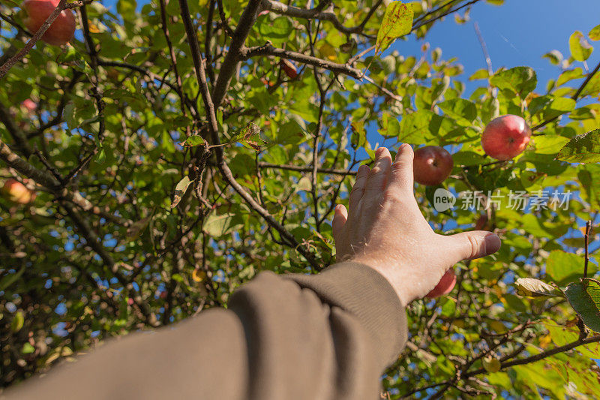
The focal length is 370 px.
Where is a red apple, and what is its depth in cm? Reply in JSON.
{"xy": [505, 137], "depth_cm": 54.1}
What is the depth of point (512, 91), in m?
0.579
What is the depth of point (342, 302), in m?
0.273
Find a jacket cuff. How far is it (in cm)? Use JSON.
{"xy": [362, 302], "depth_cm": 28.2}
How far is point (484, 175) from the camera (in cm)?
59.8
